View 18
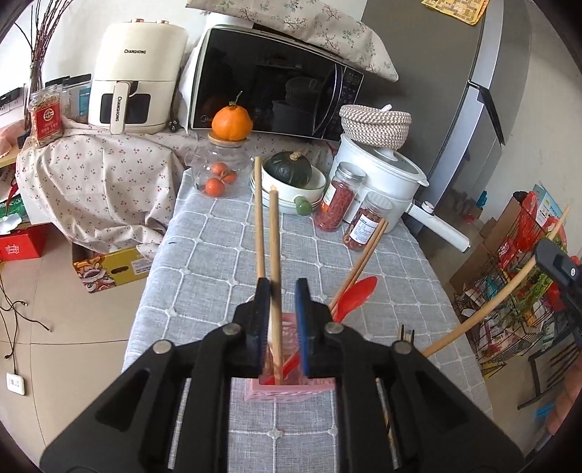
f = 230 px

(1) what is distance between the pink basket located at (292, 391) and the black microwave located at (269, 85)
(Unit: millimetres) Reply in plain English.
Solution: Just about 560 mm.
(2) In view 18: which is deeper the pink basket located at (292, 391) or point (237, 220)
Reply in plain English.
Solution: The farther one is point (237, 220).
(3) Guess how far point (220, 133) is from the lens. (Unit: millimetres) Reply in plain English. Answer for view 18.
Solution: 381 mm, roughly.
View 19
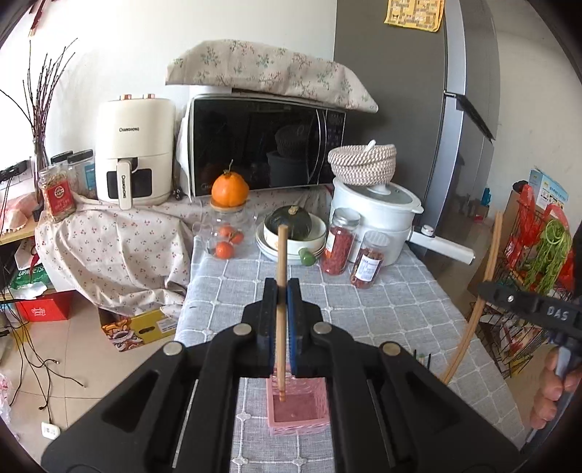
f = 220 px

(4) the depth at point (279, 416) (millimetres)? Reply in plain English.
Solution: It's 213 mm away.
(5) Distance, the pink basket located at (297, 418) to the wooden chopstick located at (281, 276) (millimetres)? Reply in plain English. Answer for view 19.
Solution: 233 mm
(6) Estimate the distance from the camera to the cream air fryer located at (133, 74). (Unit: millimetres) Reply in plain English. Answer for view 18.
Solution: About 301 mm from the camera.
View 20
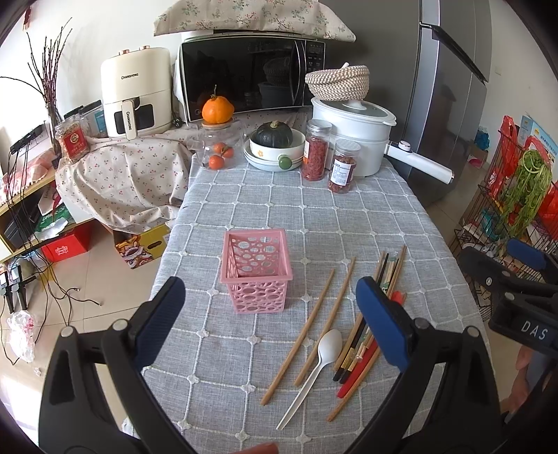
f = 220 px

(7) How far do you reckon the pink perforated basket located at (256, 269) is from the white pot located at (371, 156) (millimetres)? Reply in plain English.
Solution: It's about 396 mm.
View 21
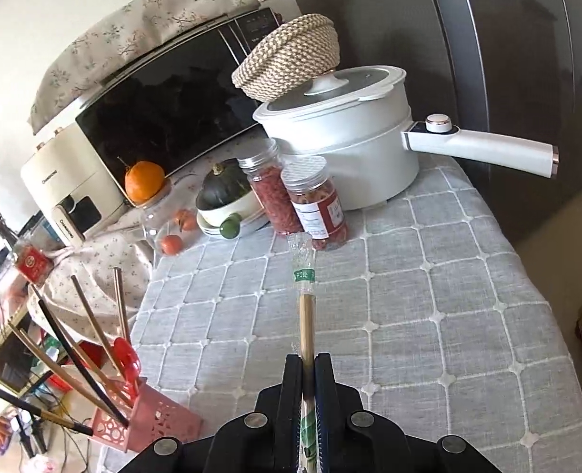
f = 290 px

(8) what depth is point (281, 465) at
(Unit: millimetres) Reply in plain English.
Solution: About 56 mm from the camera.
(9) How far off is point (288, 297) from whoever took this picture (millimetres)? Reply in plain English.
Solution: The depth is 361 mm.
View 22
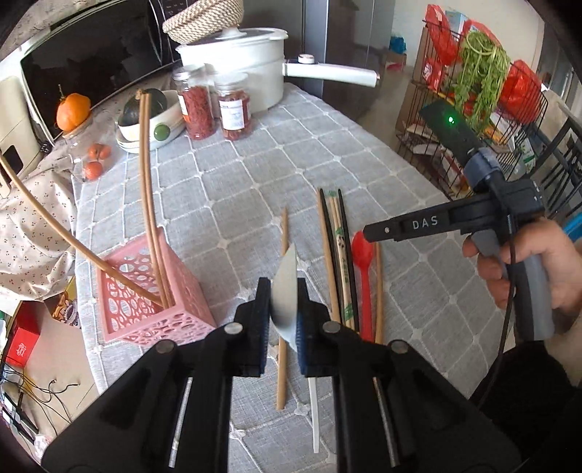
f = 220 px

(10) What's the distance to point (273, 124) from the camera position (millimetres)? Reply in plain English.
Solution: About 409 mm.
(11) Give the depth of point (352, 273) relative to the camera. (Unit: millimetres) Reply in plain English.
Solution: The depth is 237 mm.
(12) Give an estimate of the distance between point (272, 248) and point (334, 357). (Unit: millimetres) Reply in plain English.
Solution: Around 199 mm, point to point.
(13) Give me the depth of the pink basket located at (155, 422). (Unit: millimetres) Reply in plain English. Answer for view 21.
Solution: It's 214 mm away.
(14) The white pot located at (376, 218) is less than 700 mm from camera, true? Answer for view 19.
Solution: Yes
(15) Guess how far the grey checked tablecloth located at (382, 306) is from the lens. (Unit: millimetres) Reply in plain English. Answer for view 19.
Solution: I'd say 413 mm.
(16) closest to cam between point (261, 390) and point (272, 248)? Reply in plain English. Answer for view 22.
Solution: Closer: point (261, 390)
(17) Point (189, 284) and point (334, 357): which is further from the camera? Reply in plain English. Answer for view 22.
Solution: Point (189, 284) is farther.
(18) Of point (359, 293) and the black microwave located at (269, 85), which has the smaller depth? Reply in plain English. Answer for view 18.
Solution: Point (359, 293) is closer to the camera.
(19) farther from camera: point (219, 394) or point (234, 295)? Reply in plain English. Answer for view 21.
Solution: Looks like point (234, 295).
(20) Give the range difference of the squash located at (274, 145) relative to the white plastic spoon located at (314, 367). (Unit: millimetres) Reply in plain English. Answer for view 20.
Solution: About 289 mm further away.
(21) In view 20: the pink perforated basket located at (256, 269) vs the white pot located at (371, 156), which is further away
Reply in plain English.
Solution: The white pot.
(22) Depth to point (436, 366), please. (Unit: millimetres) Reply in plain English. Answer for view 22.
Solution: I'd say 166 mm.
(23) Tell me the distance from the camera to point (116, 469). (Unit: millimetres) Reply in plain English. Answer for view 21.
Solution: Its depth is about 243 mm.
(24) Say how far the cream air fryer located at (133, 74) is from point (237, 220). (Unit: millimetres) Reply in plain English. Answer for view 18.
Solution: roughly 411 mm
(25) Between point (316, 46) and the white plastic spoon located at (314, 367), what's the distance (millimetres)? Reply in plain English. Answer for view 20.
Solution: Just about 787 mm.
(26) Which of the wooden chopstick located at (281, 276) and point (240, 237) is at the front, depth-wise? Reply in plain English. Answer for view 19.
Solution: Closer: the wooden chopstick located at (281, 276)
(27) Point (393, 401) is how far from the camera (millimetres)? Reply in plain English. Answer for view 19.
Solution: 41 mm from the camera.
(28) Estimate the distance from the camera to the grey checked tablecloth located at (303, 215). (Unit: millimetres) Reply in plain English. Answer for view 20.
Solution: Somewhere near 432 mm.
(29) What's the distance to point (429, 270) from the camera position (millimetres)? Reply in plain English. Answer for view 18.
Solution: About 479 mm.
